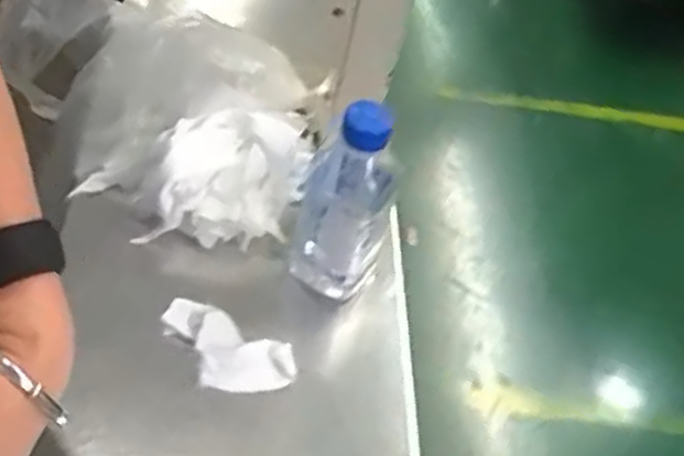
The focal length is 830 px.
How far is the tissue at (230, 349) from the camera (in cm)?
59.3
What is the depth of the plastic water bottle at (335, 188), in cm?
59.4
